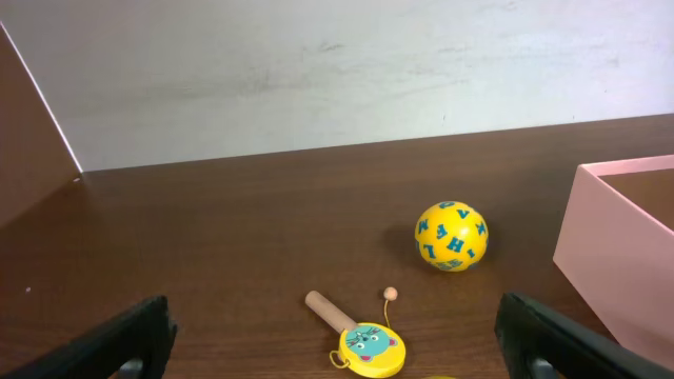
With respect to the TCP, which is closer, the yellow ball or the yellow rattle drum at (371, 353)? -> the yellow rattle drum
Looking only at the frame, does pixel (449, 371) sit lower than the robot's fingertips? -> yes
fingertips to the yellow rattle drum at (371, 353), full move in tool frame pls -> right by 2.4 cm, down by 14.7 cm, forward by 10.2 cm
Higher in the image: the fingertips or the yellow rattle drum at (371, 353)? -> the fingertips
